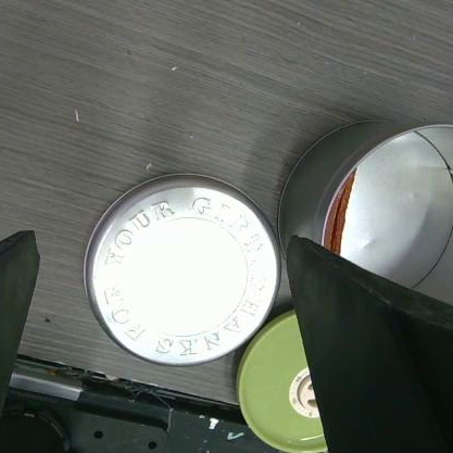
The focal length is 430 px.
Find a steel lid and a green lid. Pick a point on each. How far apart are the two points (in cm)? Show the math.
Steel lid: at (183, 260), depth ≈ 27.8 cm
Green lid: at (274, 385), depth ≈ 30.4 cm
Difference across the image ≈ 11.6 cm
Depth difference = 30.4 - 27.8 = 2.6 cm
Total distance = sqrt(difference across the image^2 + depth difference^2) = sqrt(11.6^2 + 2.6^2) = 11.9 cm
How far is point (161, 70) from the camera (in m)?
0.270
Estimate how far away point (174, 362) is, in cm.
29.0
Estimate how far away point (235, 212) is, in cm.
27.7
